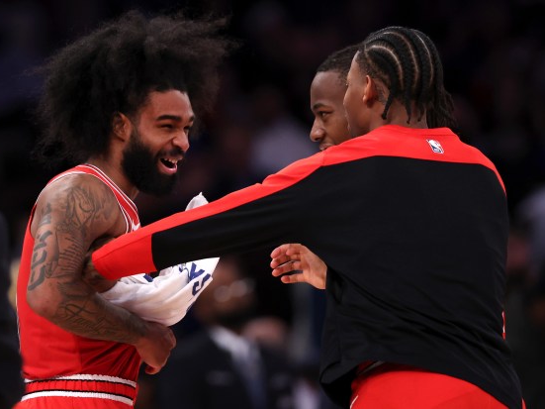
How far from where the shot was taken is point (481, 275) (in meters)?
7.05

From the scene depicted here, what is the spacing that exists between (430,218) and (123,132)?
6.67ft

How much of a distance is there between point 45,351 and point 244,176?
10.4 m

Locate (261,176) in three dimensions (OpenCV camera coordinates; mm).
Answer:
(-92, -235, 18391)

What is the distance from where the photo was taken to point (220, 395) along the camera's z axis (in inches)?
584

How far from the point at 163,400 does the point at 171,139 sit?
6.24 m

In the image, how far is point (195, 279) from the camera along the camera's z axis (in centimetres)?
805

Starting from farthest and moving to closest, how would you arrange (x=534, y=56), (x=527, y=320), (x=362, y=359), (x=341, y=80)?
(x=534, y=56), (x=527, y=320), (x=341, y=80), (x=362, y=359)

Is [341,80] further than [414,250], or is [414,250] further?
[341,80]

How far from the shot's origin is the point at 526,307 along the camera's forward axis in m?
14.7

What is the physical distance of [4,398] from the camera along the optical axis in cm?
656

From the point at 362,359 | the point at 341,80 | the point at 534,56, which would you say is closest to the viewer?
the point at 362,359

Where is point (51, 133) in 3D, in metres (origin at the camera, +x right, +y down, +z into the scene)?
(-0.92, -0.30, 9.02)

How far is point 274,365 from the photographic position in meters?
15.9

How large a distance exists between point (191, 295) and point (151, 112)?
3.15ft

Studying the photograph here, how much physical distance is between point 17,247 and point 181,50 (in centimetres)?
806

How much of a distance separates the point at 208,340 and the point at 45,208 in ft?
24.3

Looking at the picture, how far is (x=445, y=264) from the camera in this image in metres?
6.95

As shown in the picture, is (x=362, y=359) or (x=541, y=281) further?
(x=541, y=281)

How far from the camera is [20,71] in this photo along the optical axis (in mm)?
18756

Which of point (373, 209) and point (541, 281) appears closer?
point (373, 209)

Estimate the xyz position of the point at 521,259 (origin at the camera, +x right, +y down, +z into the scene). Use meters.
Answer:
(1.89, 0.42, 16.37)

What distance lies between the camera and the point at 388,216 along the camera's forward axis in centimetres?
695
